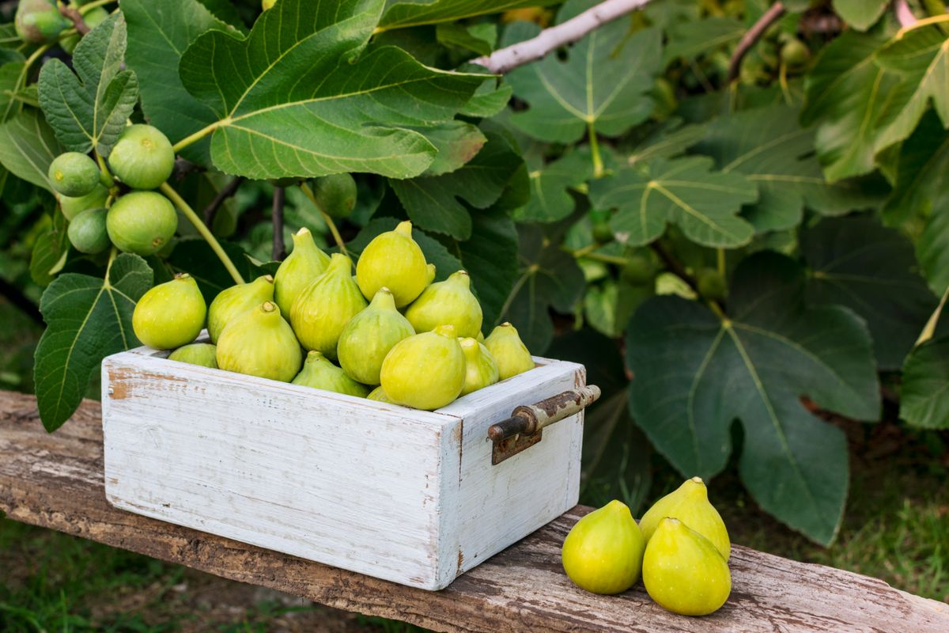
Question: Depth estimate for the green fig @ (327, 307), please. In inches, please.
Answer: 35.7 in

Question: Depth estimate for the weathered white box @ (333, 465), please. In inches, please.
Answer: 33.9 in

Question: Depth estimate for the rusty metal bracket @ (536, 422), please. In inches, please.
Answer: 34.1 in

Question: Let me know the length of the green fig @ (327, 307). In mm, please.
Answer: 62 mm

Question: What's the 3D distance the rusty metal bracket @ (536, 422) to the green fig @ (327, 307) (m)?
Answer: 0.153 m

